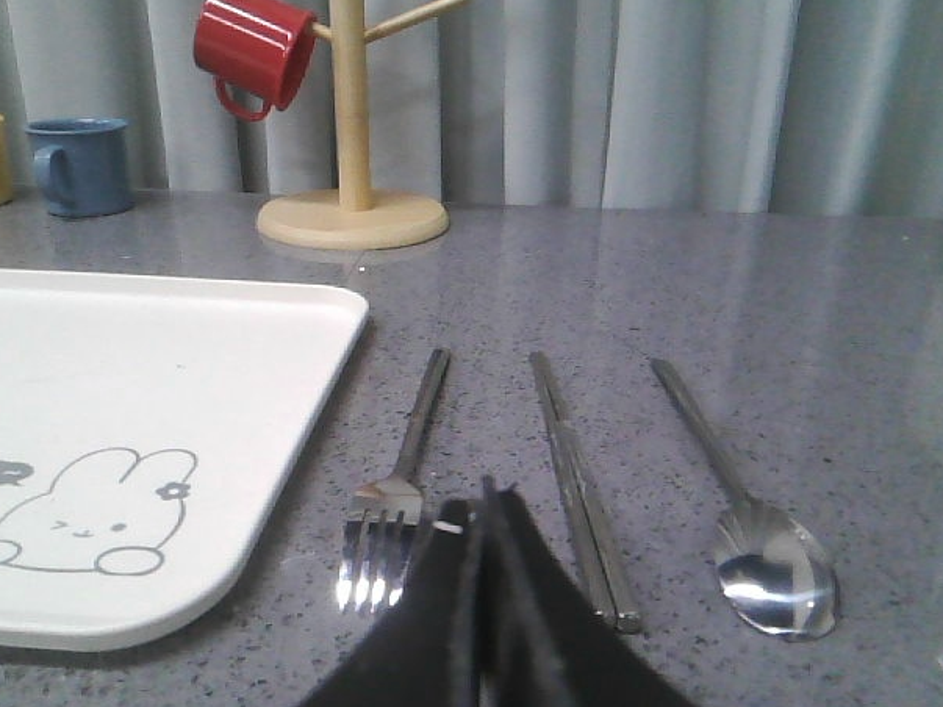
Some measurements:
Operator: Does the fork at pixel x=399, y=488 appear on the right-hand side relative to the gripper?
Robot: No.
Operator: Relative to my fingertips, how far to the side is the spoon at pixel x=749, y=512? A rough figure will do. Tell me briefly.
Robot: Around 95mm to the right.
Operator: What's the approach-axis offset to the fork at pixel x=399, y=488 from the fingertips? A rough figure will do. Tell me briefly.
Robot: About 138mm, forward only.
Operator: Along the approach direction, how far is the spoon at pixel x=749, y=512 past the fingertips? A rough figure will do. Tell me briefly.
Robot: About 140mm along the axis.
